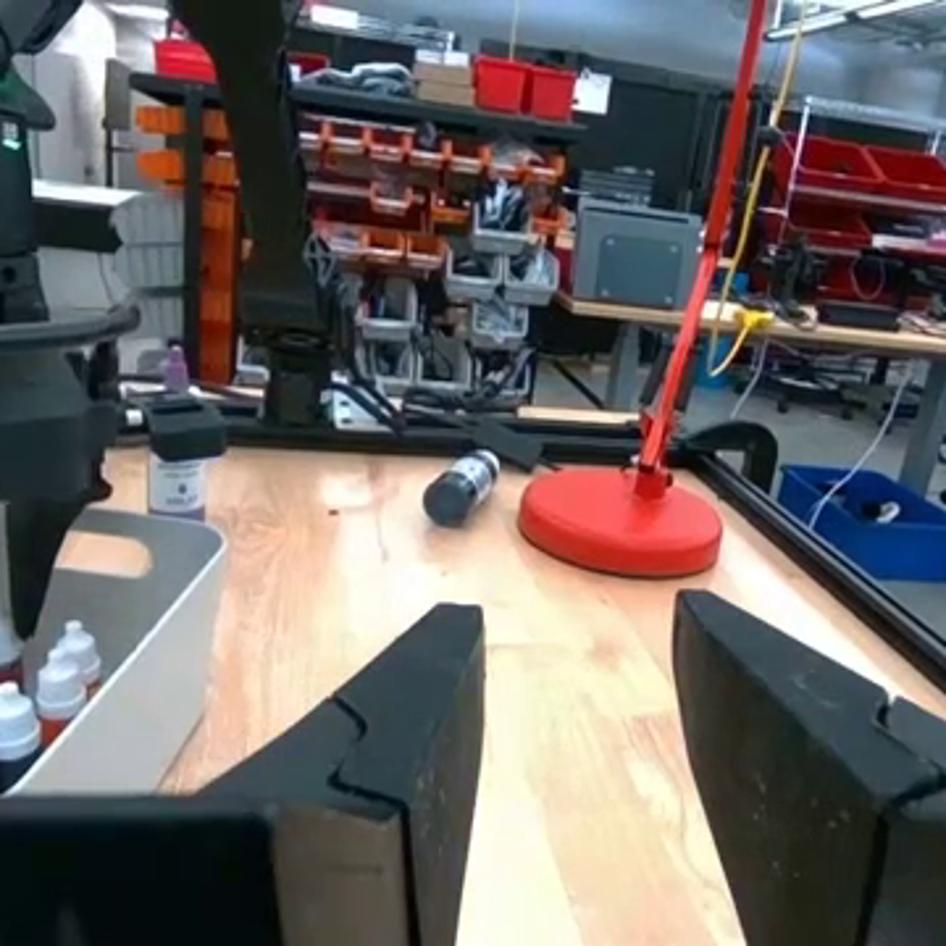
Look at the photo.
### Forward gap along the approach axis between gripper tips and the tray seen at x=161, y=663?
about 0.16m

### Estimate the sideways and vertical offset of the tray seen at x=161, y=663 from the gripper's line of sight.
left: 0.13m and down: 0.11m

